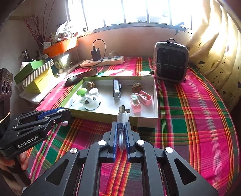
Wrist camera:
The photo places the orange tray at (61,46) at a depth of 41.5 cm.
The estimated distance from the orange tray at (61,46) to the point at (130,132) is 61.6 cm.
Between the point at (149,145) and the point at (150,124), the object deeper in the scene is the point at (150,124).
The point at (172,29) is at a depth of 34.3 cm.
The distance from the camera to the point at (165,124) is 17.9 cm.
The depth of the point at (125,118) is 12.3 cm.
